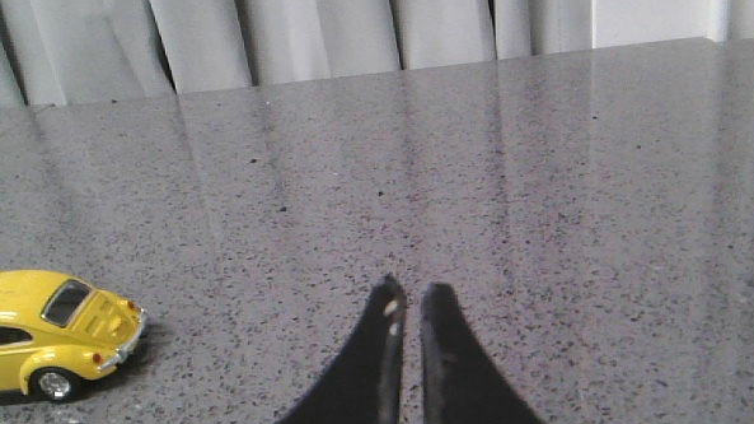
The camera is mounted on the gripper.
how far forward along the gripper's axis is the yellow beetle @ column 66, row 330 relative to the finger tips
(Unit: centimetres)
11.1 cm along the approach axis.
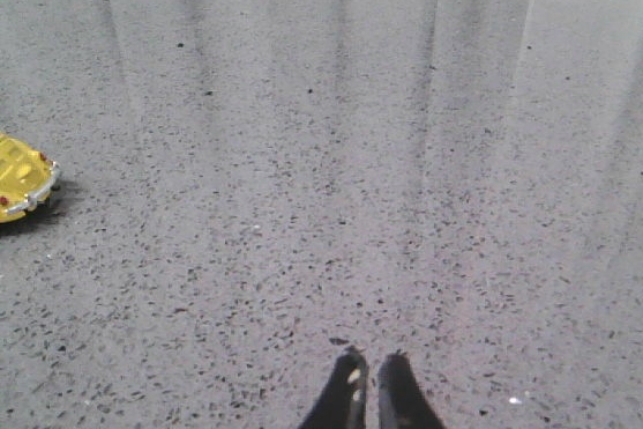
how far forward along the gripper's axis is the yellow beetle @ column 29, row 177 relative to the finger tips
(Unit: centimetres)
12.4 cm along the approach axis.
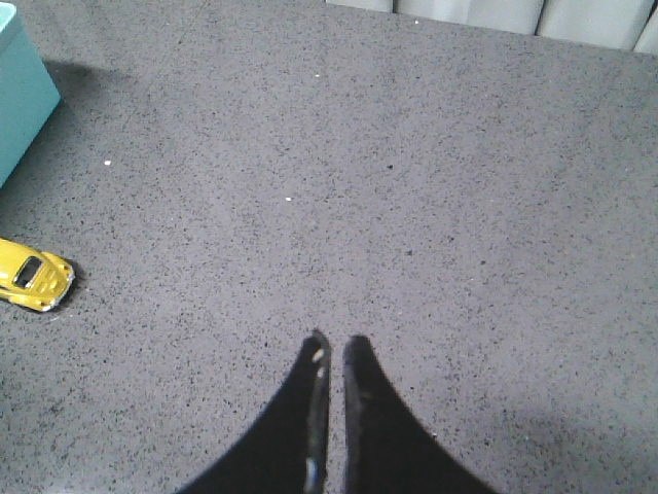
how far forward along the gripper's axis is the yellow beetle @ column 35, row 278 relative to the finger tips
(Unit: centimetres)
25.0 cm along the approach axis.
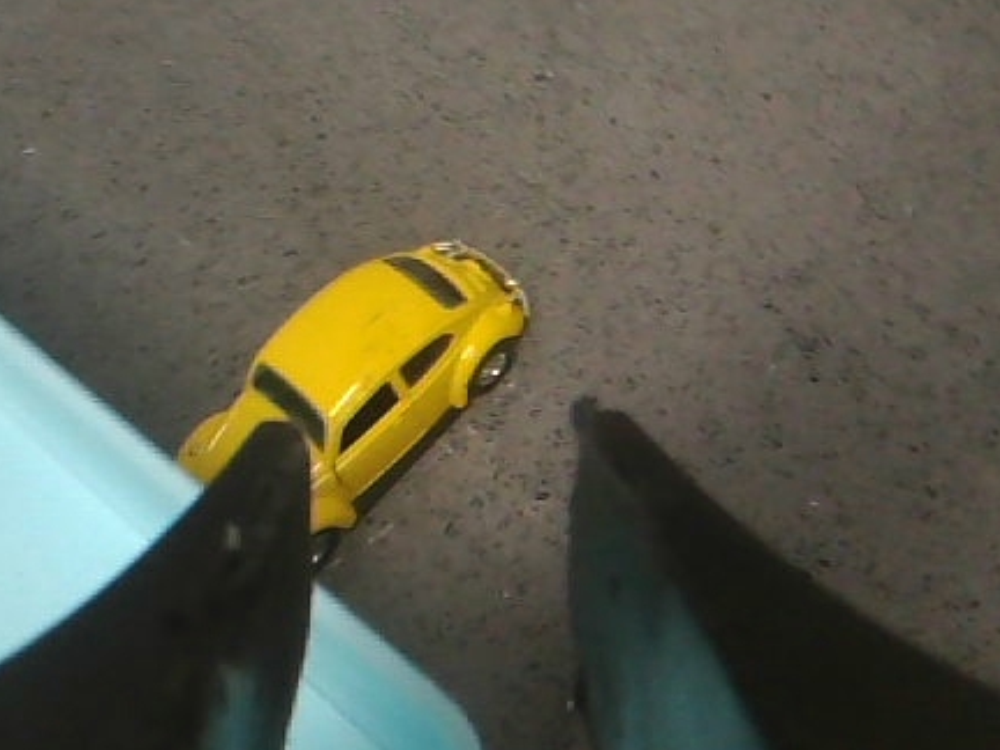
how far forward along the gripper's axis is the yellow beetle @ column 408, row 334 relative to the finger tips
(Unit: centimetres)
16.5 cm along the approach axis.
